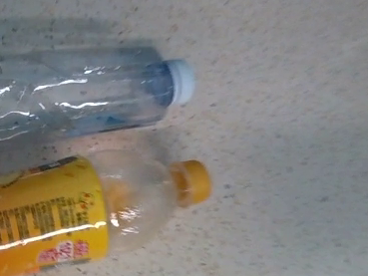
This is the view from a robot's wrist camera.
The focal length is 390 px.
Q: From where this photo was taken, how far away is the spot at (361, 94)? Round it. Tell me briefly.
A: Roughly 17in from the viewpoint.
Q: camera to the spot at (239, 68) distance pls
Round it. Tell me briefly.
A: About 14in.
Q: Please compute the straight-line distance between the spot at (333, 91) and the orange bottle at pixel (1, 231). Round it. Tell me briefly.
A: My estimate is 14in.
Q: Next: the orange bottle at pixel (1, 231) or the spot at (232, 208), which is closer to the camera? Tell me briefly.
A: Pretty sure it's the orange bottle at pixel (1, 231).
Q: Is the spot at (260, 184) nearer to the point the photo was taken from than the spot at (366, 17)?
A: Yes.
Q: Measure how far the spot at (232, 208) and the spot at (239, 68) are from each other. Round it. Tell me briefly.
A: Roughly 5in in a straight line.
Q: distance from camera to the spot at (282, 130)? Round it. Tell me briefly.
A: Estimated at 14in.
